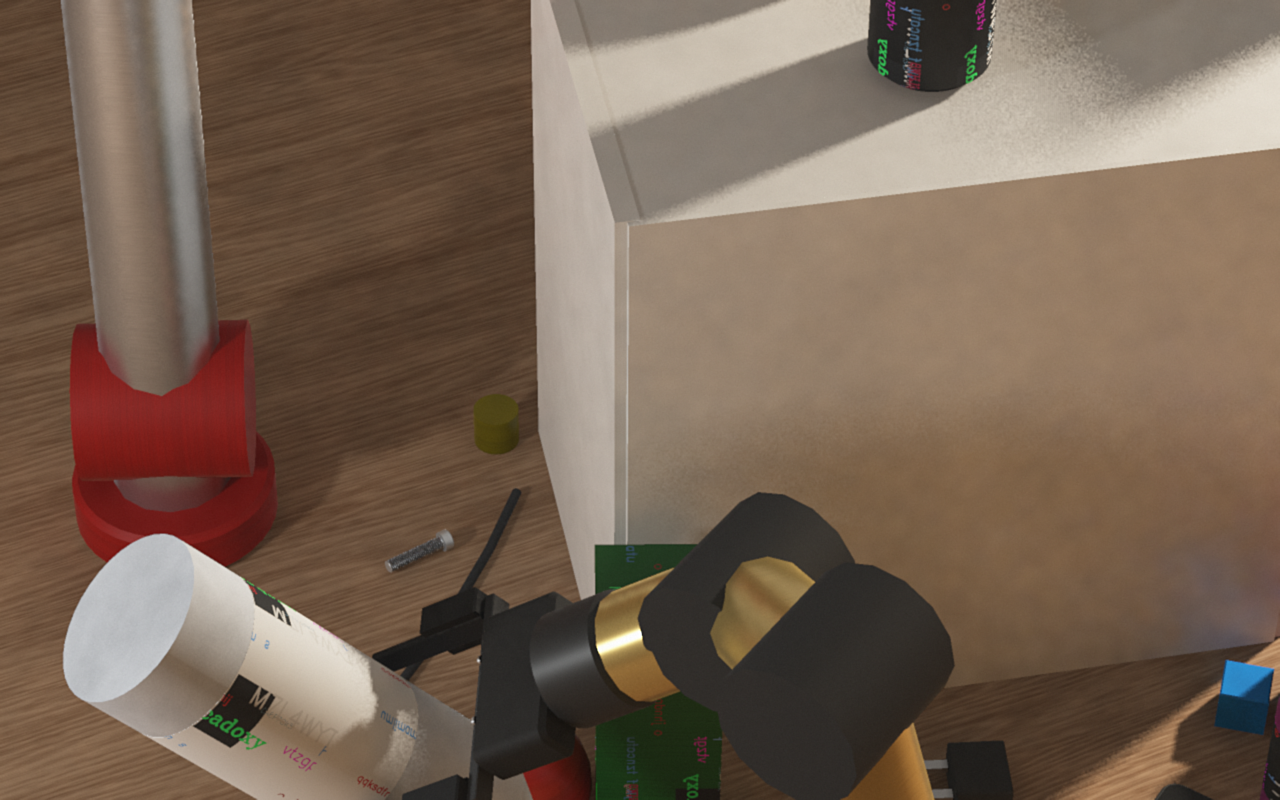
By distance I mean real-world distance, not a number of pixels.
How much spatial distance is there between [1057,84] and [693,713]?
15.33 inches

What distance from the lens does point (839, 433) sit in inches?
76.00

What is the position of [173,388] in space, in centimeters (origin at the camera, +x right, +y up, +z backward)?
(-27.4, 0.7, -208.4)

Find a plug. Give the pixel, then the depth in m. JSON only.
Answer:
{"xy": [974, 771], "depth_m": 2.013}

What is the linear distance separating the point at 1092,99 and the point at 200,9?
2.946ft

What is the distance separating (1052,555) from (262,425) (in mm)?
529

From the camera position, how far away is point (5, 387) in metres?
2.276

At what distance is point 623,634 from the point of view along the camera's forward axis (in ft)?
5.392

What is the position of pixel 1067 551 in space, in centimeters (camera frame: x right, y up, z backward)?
(24.4, -8.7, -203.0)

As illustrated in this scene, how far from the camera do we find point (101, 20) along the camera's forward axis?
1.939 m

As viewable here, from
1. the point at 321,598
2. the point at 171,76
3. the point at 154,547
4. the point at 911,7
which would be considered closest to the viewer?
the point at 154,547

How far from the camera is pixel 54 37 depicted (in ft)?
8.356

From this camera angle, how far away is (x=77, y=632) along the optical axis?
170.0 cm

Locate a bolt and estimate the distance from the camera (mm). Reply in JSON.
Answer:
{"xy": [421, 551], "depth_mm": 2158}

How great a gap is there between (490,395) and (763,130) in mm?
431

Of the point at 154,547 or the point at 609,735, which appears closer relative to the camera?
the point at 154,547

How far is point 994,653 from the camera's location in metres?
2.078

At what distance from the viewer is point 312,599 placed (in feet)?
7.021

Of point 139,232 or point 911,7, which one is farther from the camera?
point 139,232
